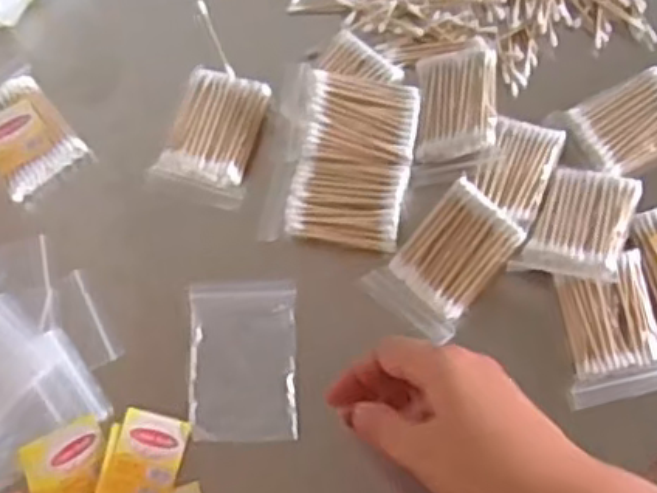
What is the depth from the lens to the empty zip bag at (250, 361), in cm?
56.1
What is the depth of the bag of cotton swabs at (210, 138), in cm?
60.6
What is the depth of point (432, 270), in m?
0.554
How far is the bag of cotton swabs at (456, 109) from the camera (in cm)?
60.1
